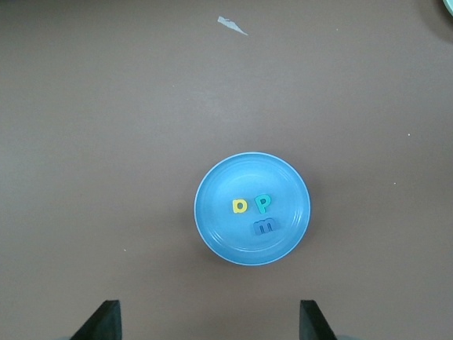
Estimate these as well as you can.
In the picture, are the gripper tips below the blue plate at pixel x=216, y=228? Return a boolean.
true
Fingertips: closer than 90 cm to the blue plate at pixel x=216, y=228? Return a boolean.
true
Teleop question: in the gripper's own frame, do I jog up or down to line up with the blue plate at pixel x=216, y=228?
down
